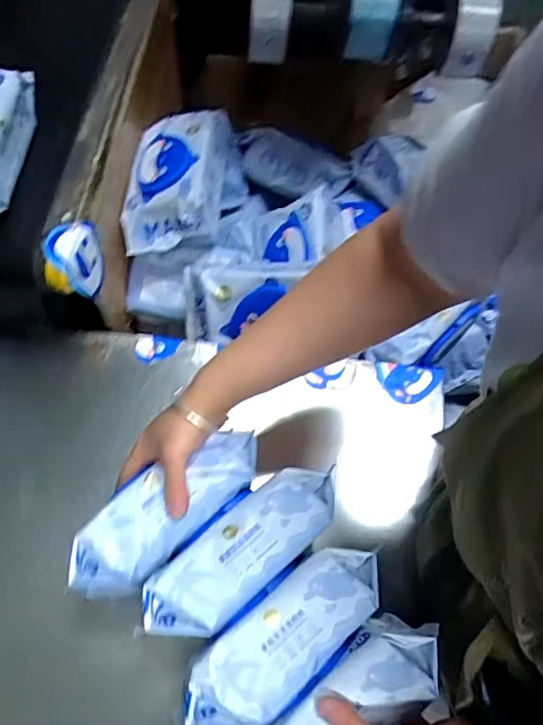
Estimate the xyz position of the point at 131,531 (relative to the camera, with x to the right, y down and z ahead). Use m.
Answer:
(-0.122, 0.147, 0.437)

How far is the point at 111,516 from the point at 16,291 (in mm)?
334

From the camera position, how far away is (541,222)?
0.25 metres

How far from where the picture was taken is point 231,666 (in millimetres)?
393

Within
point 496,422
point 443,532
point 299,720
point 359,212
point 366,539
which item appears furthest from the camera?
point 359,212

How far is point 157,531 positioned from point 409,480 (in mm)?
933

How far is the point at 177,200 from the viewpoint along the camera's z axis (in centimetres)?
72.2

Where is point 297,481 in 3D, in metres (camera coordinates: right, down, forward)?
(0.023, 0.107, 0.470)

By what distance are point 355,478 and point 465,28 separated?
31.79 inches

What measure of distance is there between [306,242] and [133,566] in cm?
50.8

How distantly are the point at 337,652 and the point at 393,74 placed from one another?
3.744 ft

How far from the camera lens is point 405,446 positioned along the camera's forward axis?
4.095 ft

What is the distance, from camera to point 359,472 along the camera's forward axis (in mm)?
1191

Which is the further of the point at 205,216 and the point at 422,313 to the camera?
the point at 205,216

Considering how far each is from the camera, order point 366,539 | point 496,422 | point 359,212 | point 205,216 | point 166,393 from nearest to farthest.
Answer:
point 496,422 → point 366,539 → point 166,393 → point 205,216 → point 359,212

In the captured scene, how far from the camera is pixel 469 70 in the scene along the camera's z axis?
2.412 ft

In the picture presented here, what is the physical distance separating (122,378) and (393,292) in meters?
0.36

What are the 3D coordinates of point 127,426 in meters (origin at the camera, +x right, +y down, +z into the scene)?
(-0.171, 0.077, 0.614)

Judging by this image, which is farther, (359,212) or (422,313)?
(359,212)

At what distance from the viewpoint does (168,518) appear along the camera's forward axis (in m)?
0.45

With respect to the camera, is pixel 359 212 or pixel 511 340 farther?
pixel 359 212

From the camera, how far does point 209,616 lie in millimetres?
409

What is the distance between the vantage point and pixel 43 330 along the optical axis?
68.4cm
